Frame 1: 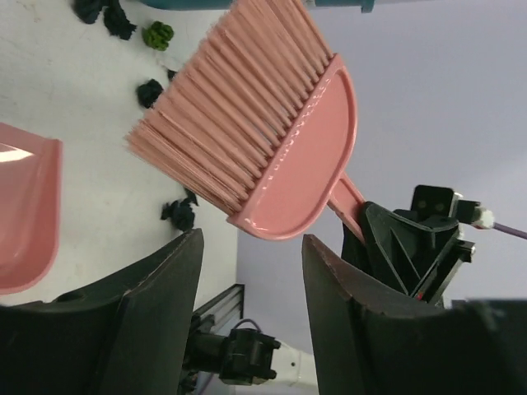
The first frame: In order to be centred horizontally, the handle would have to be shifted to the left.
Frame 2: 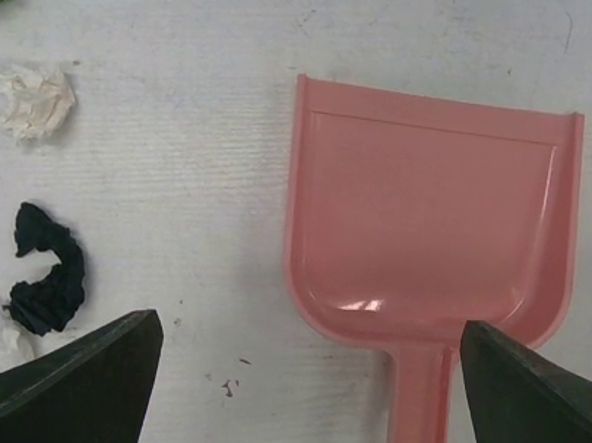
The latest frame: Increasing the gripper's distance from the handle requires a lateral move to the left.
